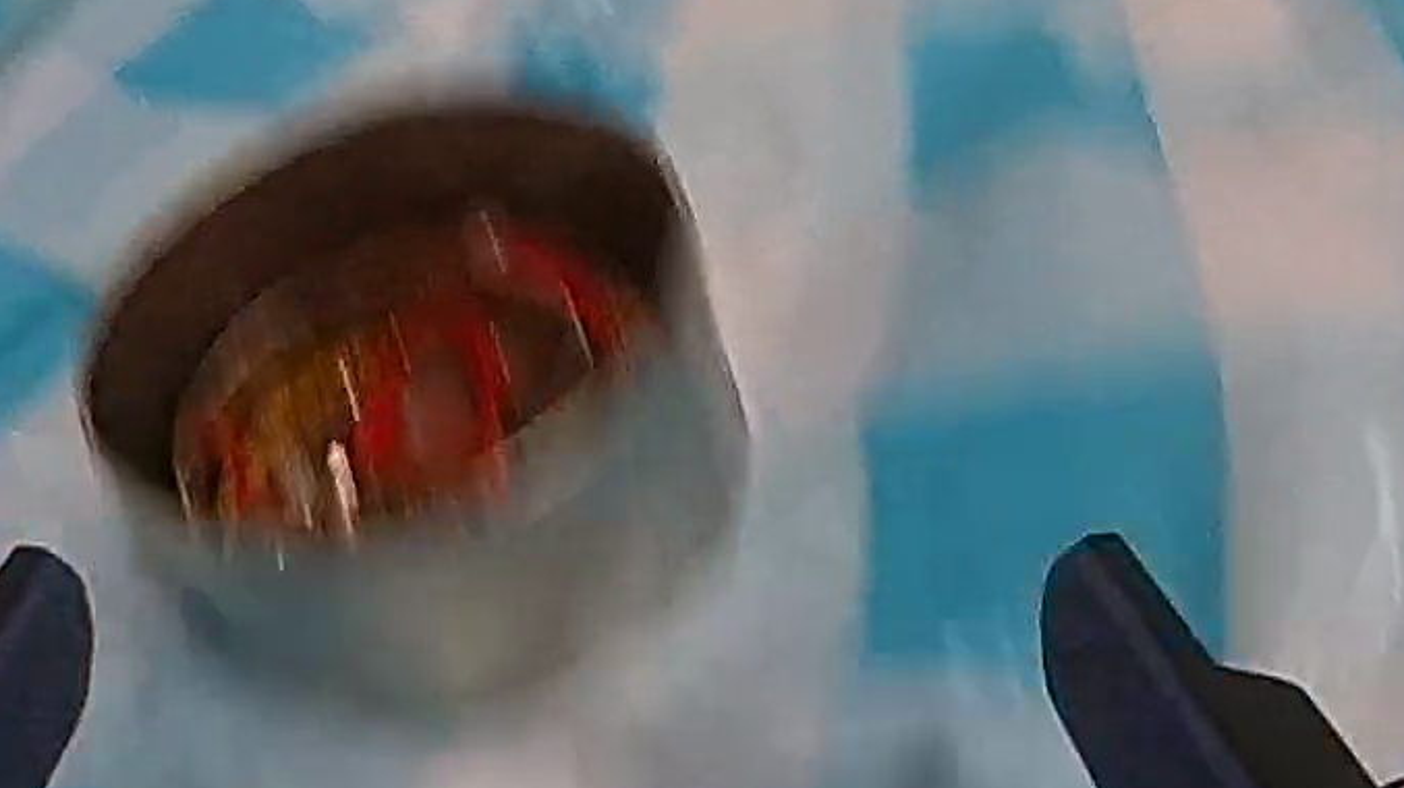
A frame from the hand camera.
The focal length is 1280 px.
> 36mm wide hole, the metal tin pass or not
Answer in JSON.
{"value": false}
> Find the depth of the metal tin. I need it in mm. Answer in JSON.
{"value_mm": 169}
